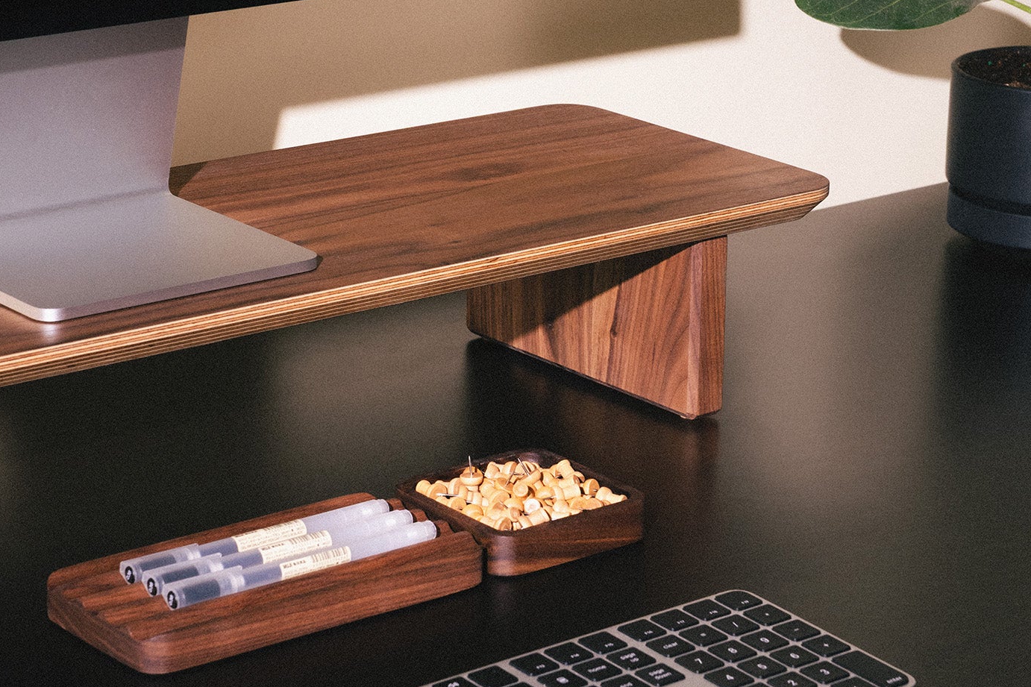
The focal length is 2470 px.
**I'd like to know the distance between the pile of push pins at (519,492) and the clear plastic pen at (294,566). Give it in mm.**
138 mm

